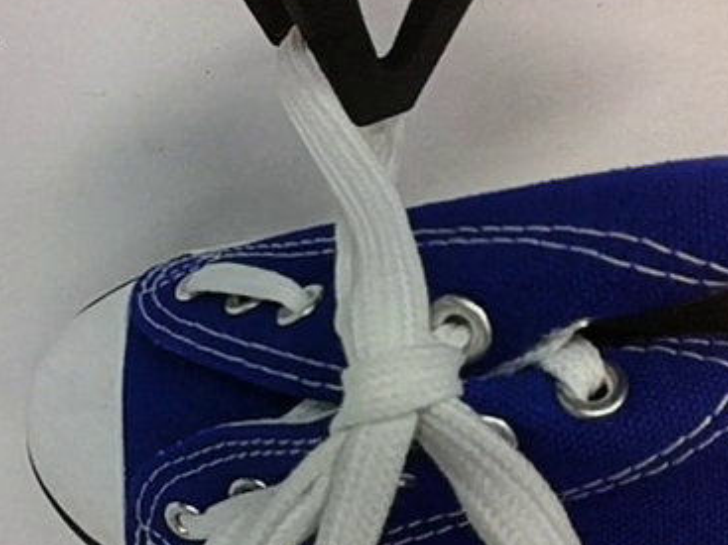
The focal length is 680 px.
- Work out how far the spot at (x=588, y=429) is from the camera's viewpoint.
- about 82 millimetres
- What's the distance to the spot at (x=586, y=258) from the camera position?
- about 80 millimetres
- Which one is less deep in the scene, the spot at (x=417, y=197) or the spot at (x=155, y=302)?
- the spot at (x=155, y=302)
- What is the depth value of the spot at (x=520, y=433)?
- about 85 millimetres
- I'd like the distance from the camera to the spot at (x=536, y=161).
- about 154 millimetres
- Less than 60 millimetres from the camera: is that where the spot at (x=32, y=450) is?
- no
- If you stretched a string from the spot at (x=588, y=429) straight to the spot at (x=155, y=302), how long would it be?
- about 91 millimetres
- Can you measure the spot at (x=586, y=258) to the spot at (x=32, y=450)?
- about 143 millimetres
